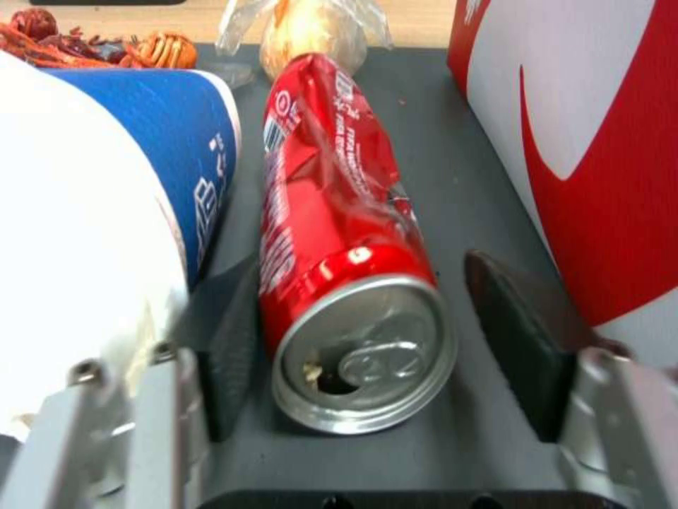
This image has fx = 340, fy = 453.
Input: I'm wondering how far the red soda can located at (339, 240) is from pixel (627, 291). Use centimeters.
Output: Approximately 9.5 cm
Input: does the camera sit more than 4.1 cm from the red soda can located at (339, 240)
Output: Yes
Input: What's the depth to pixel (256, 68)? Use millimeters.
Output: Approximately 326 mm
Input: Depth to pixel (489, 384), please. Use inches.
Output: Approximately 4.9 in
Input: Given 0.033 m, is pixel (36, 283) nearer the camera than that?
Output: No
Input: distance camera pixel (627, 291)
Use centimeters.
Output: Approximately 11.0 cm
